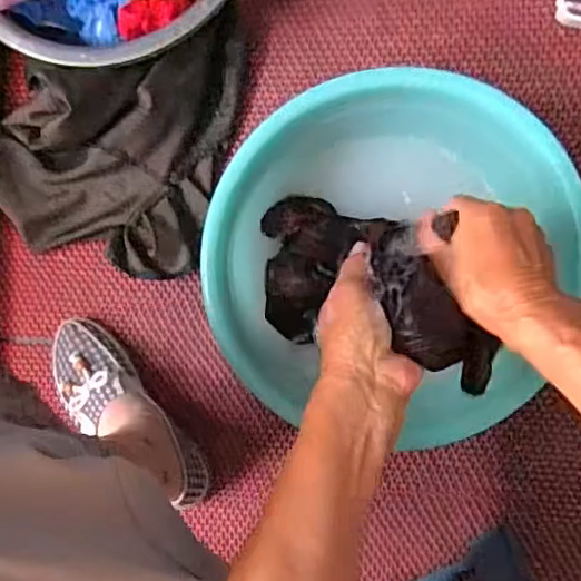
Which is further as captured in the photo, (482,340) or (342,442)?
(482,340)

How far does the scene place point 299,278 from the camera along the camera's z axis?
2.127 ft

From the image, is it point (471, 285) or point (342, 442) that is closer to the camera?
point (342, 442)

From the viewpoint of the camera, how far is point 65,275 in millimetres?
717

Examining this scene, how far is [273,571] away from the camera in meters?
0.331

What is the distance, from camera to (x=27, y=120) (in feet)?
2.214

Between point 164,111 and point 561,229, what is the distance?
1.285ft

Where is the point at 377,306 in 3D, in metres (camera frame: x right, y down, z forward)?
(0.056, 0.013, 0.435)

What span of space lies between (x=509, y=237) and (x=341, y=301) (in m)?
0.120

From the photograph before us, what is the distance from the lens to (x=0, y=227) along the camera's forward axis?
0.700 m

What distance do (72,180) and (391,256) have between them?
38.9cm

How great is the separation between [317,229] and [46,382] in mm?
360

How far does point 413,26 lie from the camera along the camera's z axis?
0.725 meters

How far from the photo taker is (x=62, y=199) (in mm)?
697

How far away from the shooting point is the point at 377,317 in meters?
0.431

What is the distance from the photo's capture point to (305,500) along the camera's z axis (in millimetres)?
363

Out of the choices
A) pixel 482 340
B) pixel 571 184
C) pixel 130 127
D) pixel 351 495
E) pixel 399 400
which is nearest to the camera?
pixel 351 495

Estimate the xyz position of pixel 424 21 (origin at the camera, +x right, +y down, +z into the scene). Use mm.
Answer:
(135, -275, 724)

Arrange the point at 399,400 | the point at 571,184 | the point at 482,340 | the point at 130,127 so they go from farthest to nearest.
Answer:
the point at 130,127
the point at 571,184
the point at 482,340
the point at 399,400

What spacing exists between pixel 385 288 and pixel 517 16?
41.2 centimetres

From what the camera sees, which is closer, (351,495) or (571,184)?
(351,495)

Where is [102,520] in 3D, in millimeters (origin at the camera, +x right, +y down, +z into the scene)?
(-108, 133, 349)

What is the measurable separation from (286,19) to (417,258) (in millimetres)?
381
